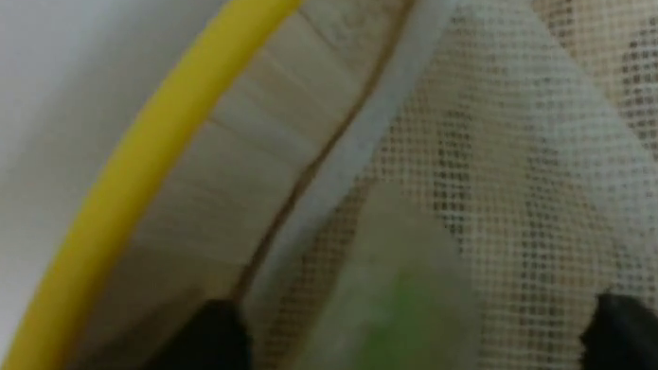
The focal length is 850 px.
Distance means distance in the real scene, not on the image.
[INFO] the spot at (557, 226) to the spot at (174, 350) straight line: 56 mm
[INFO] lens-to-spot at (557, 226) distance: 122 mm
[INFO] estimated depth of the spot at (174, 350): 102 mm
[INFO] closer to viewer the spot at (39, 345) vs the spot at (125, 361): the spot at (39, 345)
